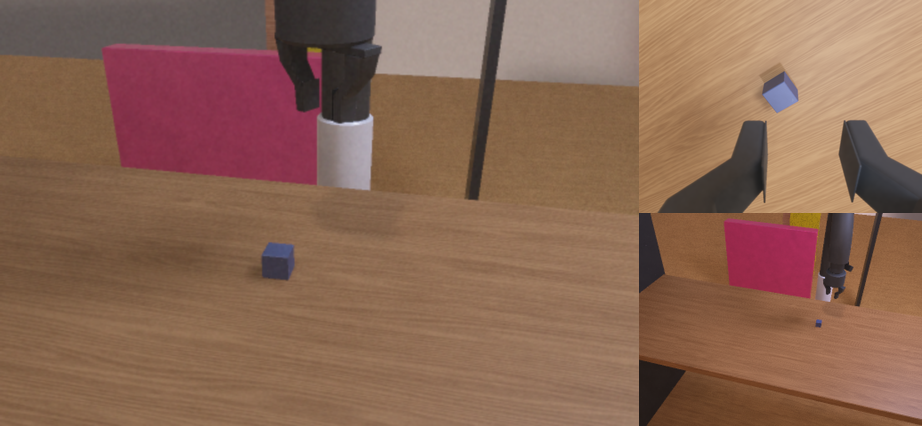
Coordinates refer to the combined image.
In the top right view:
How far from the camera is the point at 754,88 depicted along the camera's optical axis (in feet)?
0.842

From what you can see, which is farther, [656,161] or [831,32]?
[656,161]

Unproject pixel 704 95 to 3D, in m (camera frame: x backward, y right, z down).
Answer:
(-0.262, -0.075, -0.011)

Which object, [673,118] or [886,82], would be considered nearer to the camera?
[886,82]

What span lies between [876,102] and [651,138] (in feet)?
0.800

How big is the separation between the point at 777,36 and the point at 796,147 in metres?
0.126

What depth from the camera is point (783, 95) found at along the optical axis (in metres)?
0.233

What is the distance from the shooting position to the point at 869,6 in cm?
21.5

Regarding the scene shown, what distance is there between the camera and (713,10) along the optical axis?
220 mm

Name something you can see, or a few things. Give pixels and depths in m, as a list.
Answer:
- cube (780, 92): 0.231 m

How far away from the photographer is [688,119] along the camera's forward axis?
27.7 centimetres

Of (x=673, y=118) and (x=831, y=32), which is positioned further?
(x=673, y=118)

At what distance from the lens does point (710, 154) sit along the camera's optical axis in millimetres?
301

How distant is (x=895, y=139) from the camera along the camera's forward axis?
0.929 ft

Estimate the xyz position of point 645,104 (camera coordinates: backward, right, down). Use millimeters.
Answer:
(-269, -138, -2)

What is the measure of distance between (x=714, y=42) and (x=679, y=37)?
0.031m

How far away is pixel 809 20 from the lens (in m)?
0.222

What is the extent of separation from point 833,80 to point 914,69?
7.3 cm
